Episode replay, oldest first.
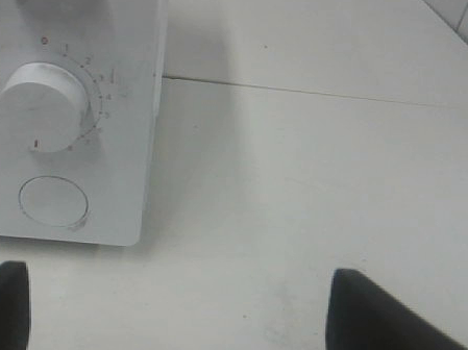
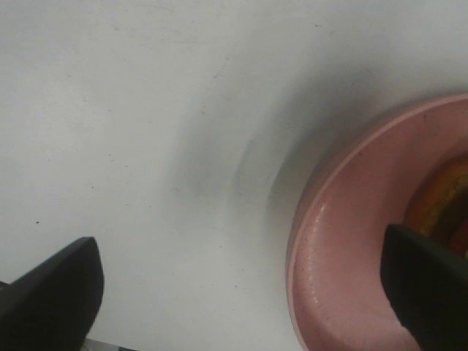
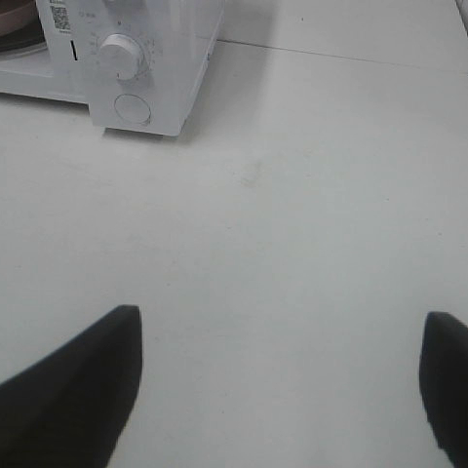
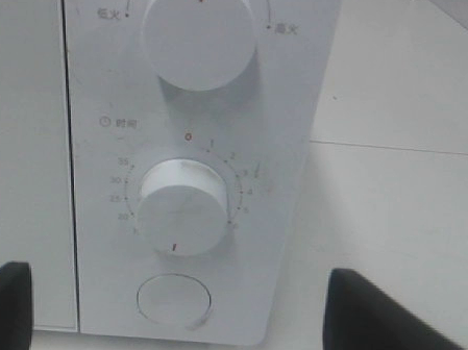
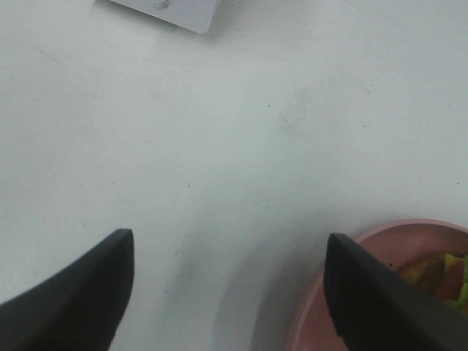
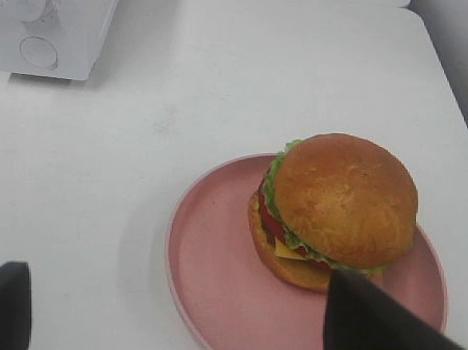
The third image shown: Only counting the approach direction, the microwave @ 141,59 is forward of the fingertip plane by 37 cm.
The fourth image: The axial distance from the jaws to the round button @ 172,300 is 11 cm.
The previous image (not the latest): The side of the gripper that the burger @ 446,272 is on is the right.
